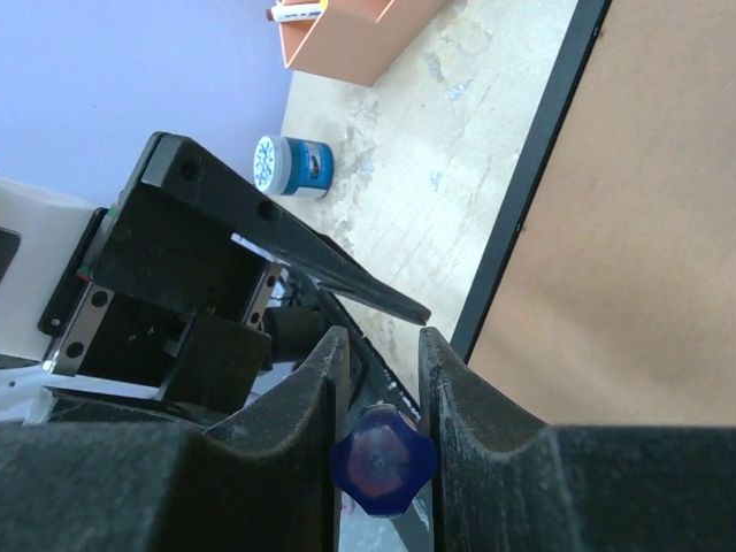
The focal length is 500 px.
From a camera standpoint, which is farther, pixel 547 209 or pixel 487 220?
pixel 487 220

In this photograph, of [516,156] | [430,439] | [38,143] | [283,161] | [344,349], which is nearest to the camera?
[430,439]

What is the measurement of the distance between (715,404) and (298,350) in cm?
37.6

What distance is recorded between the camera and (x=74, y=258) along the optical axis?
0.184 m

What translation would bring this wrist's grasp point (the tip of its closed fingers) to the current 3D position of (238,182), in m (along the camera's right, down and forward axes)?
(-0.054, -0.053, 0.044)

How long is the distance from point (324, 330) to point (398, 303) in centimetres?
33.7

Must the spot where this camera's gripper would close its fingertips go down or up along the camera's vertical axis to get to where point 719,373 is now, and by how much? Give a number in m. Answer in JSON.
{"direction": "down", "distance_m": 0.026}

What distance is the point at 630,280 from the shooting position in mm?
250

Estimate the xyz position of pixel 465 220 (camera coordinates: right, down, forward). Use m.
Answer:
(0.075, -0.043, 0.384)

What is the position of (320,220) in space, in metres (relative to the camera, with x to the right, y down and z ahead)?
(-0.056, -0.065, 0.594)

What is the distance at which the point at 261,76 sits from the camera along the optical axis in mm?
672

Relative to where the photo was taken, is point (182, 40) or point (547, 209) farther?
point (182, 40)

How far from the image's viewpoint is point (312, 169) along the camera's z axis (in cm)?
54.9

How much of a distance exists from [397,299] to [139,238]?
0.332 ft

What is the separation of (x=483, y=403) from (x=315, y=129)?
56.0cm

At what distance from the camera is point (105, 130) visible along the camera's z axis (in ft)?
2.066

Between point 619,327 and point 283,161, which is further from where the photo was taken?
point 283,161

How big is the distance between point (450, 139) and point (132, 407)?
1.011 feet

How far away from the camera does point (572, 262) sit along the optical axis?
0.920ft

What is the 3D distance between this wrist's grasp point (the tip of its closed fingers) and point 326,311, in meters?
0.409

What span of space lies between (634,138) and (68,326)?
26.8 centimetres

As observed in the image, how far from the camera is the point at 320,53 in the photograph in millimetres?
441

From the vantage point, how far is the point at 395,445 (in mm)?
98

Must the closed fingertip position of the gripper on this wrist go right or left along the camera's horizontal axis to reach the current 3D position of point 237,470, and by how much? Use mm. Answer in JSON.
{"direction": "left", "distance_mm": 17}

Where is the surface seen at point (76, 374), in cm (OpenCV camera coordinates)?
(-10.8, 3.7, 18.9)

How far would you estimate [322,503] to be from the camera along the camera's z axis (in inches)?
3.33

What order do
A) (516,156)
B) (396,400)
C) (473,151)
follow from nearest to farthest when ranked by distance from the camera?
(516,156) → (473,151) → (396,400)
